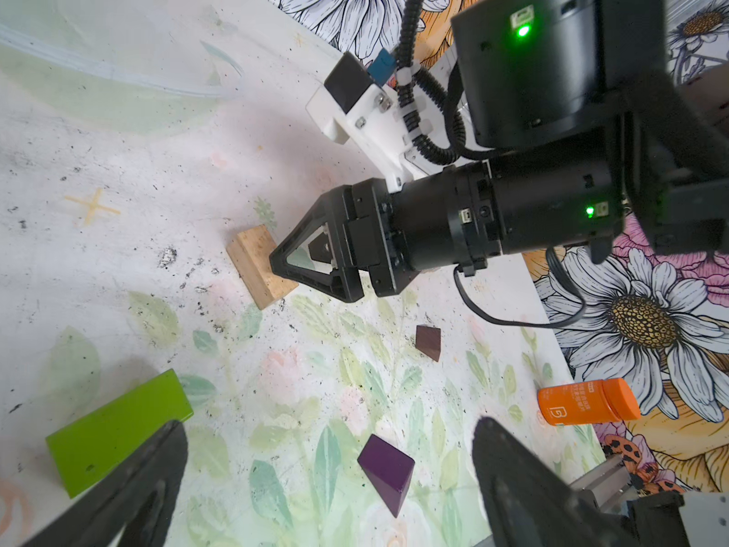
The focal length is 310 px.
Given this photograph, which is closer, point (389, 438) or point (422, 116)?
point (422, 116)

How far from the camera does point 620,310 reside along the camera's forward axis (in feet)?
2.266

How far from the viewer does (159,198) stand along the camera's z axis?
236 millimetres

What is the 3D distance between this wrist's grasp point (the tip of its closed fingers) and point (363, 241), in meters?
0.107

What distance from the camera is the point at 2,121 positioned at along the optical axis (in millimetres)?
182

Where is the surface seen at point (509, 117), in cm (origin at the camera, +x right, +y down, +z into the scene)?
(6.5, -6.6, 14.6)

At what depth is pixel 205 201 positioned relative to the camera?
0.264 metres

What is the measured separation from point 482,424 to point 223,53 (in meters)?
0.443

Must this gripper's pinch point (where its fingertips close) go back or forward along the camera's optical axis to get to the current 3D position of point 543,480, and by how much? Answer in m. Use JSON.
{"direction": "back", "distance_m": 0.019}

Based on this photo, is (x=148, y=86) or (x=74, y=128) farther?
(x=148, y=86)

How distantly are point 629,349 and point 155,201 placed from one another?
842 millimetres

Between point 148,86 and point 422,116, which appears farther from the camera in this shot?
point 148,86

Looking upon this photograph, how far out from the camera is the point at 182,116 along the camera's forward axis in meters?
0.280

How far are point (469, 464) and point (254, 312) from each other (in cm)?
29.2

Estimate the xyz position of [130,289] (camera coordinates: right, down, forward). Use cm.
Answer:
(-16.5, 1.0, 20.0)

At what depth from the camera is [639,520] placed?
36.4cm

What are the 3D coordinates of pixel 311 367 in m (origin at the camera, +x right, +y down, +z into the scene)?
(-0.049, 0.079, 0.275)

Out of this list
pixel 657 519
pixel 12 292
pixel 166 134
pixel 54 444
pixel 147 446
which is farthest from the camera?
pixel 657 519

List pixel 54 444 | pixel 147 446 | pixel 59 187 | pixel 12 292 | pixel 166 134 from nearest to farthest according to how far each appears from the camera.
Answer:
1. pixel 147 446
2. pixel 54 444
3. pixel 12 292
4. pixel 59 187
5. pixel 166 134

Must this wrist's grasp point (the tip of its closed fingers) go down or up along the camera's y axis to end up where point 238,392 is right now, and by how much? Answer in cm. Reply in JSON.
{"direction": "down", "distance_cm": 3.5}

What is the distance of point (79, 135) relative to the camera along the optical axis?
8.34 inches

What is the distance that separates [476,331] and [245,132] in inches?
16.17

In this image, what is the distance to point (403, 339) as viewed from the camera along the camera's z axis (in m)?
0.370

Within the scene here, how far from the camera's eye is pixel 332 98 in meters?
0.203

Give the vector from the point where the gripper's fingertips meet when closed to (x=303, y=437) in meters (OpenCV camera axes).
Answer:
(-0.039, 0.075, 0.151)

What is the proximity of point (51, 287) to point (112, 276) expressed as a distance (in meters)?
0.032

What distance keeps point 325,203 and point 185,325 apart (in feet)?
0.448
